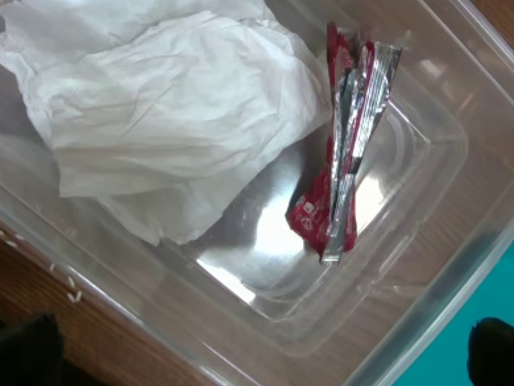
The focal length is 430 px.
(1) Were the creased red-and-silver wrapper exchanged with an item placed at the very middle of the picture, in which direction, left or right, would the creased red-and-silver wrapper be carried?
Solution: left
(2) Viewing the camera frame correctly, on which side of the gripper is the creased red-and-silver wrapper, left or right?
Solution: right
